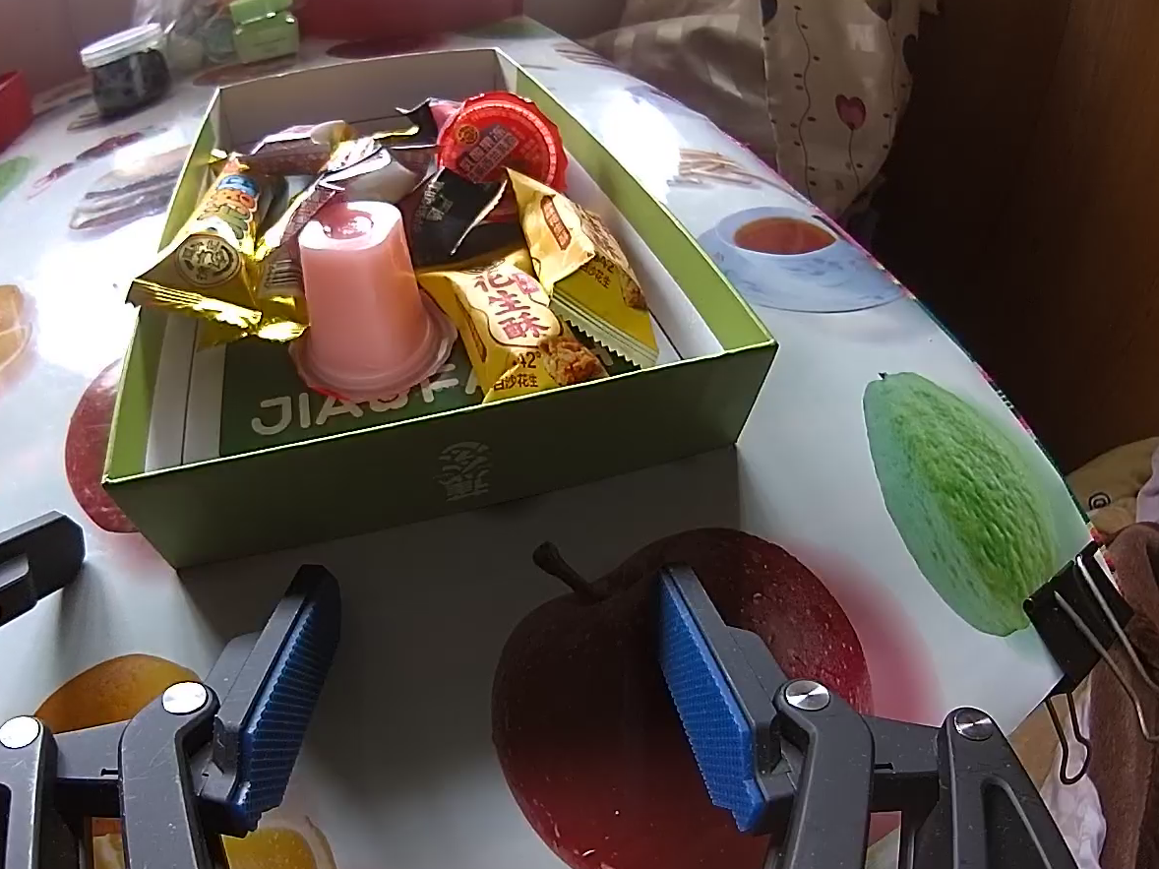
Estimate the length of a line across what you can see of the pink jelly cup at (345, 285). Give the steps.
True size ≈ 5.3 cm
Opposite edges: (314, 217), (396, 396)
Apparent size = √((396 − 314)² + (396 − 217)²) = 197 px
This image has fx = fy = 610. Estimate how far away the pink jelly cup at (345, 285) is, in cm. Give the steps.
Depth = focal length × true size / apparent size = 610 × 5.3 / 197 = 16.4 cm
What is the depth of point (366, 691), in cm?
11.2
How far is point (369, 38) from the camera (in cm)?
44.1
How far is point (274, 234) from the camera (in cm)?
16.8
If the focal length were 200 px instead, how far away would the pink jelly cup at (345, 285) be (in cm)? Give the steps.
Depth = focal length × true size / apparent size = 200 × 5.3 / 197 = 5.4 cm
